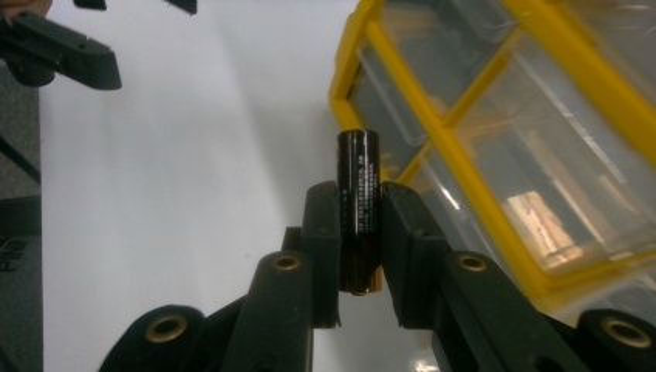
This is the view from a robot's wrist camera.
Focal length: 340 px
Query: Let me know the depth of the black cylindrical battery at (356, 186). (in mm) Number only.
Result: 89
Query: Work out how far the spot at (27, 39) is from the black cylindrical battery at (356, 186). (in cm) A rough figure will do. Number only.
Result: 17
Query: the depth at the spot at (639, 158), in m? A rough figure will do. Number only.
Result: 0.14
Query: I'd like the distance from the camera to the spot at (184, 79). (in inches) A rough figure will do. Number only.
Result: 14
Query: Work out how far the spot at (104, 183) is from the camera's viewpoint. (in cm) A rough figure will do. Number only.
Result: 28
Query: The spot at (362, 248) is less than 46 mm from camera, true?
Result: No.
